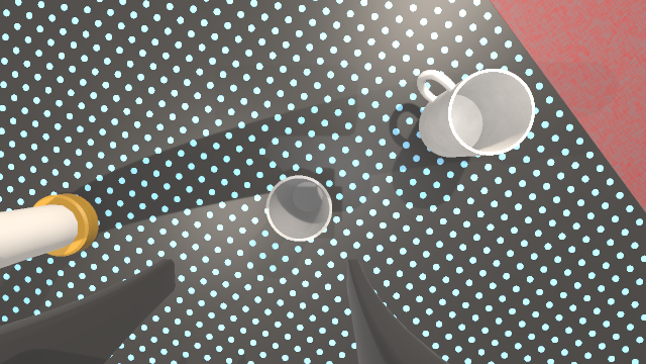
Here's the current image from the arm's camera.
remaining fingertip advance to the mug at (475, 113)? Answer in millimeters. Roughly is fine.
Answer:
Approximately 278 millimetres
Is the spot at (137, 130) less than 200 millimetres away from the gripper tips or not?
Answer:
No
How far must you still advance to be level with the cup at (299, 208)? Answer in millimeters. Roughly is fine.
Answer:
Approximately 282 millimetres
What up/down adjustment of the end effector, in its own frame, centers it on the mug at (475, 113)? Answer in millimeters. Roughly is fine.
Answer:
106 millimetres up
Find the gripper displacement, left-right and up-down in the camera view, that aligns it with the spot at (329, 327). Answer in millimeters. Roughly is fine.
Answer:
36 millimetres right, 206 millimetres down
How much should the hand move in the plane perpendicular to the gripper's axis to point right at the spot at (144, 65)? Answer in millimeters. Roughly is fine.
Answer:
229 millimetres left, 177 millimetres up
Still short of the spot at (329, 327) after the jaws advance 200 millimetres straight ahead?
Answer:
Yes
